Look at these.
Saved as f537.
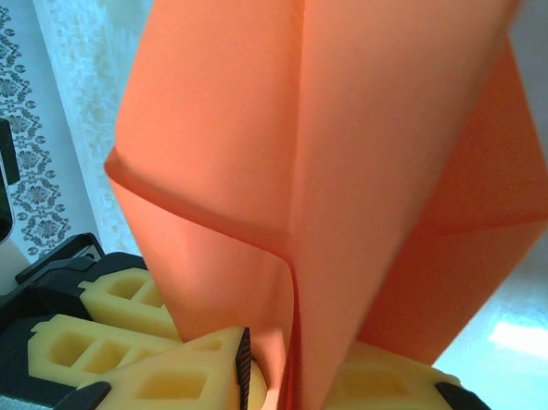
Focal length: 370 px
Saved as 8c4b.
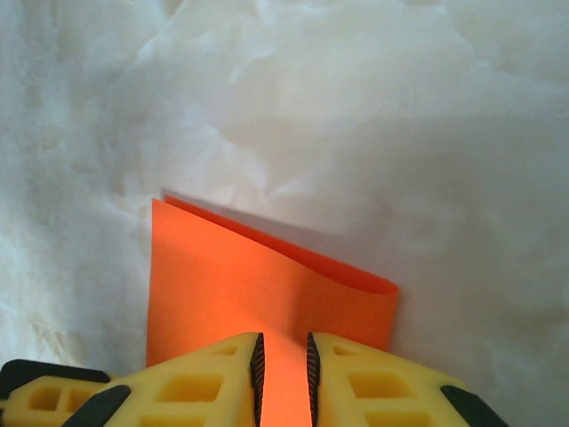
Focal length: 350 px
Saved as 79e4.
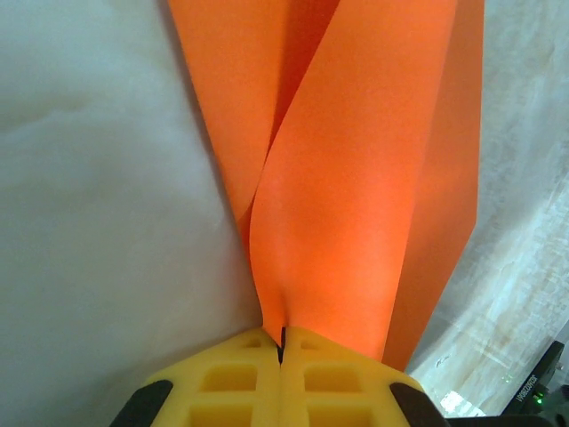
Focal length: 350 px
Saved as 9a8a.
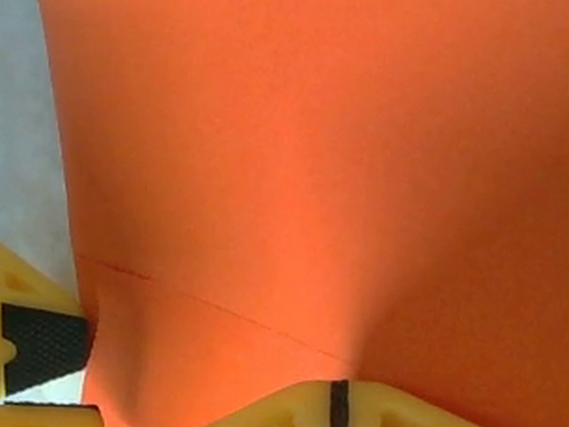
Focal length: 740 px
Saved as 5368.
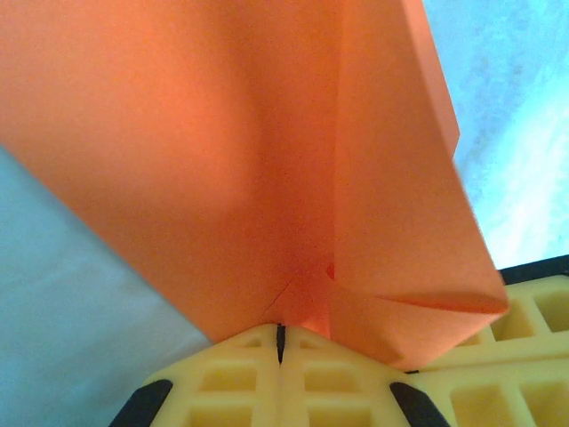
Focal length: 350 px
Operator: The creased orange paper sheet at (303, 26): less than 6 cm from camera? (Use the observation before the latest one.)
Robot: no
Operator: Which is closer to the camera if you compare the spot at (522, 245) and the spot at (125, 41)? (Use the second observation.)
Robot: Between the spot at (522, 245) and the spot at (125, 41), the one that comes first in depth is the spot at (522, 245).
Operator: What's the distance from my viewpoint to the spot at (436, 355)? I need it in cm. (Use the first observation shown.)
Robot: In camera coordinates, the spot at (436, 355) has a depth of 9.5 cm.
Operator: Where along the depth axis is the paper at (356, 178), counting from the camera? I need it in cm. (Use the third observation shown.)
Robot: The depth of the paper at (356, 178) is 8.9 cm.
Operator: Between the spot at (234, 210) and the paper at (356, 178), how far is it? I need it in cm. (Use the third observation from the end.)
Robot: The distance separating the paper at (356, 178) and the spot at (234, 210) is roughly 3.4 cm.
